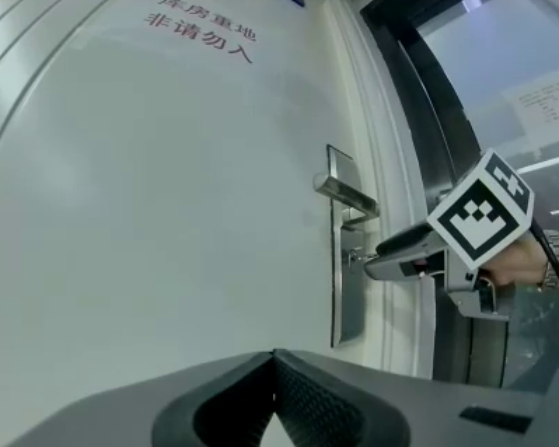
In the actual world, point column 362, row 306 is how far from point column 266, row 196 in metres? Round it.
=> 0.23 m
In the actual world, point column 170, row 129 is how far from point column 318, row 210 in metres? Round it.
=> 0.22 m
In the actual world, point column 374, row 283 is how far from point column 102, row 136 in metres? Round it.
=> 0.42 m
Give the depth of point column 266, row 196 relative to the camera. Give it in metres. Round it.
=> 0.27 m
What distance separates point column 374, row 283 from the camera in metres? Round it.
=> 0.33 m
